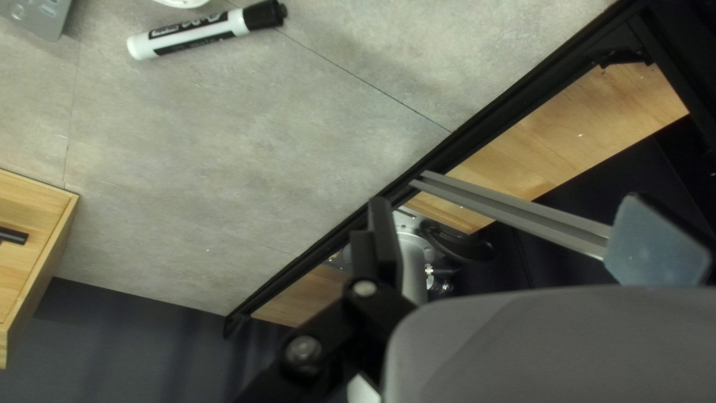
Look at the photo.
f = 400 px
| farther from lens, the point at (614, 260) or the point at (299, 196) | point at (299, 196) |
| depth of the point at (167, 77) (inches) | 13 |
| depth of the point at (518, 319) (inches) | 3 |
